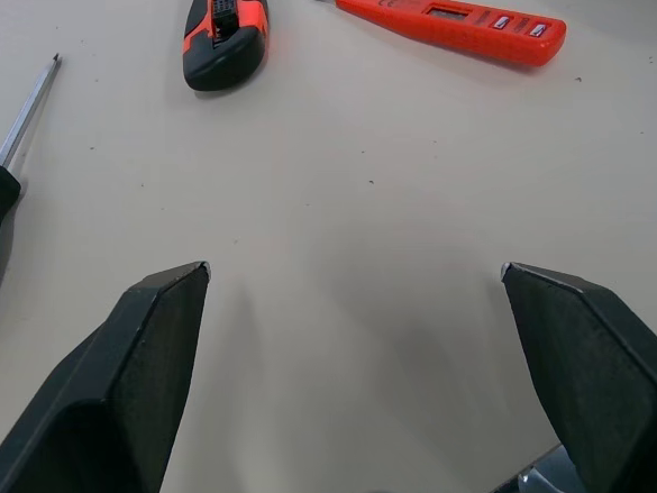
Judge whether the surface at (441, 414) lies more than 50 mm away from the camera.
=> Yes
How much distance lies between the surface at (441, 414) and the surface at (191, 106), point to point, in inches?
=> 6.3 in
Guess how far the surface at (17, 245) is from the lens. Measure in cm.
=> 16.0 cm
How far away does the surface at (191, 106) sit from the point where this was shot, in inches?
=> 7.5 in
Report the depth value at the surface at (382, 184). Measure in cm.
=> 14.1 cm
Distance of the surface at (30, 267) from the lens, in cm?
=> 15.3 cm
